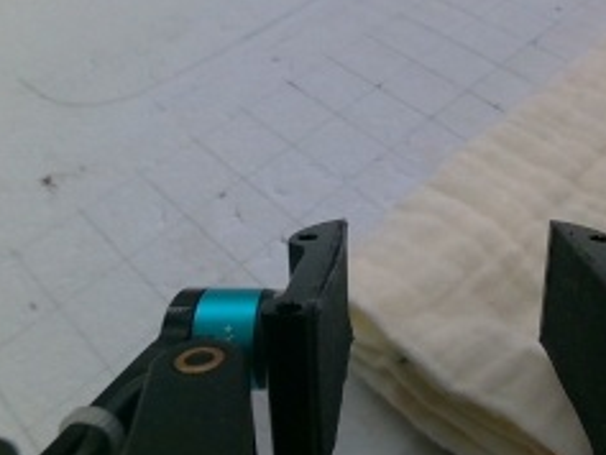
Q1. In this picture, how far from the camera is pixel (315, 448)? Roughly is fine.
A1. About 8 centimetres

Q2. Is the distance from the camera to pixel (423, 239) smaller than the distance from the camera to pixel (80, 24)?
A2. Yes

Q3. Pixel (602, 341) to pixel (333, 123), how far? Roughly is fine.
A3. About 12 centimetres

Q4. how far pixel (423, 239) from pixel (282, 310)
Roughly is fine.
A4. About 5 centimetres

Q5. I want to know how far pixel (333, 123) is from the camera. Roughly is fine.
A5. About 18 centimetres

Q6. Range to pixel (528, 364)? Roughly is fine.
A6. About 9 centimetres

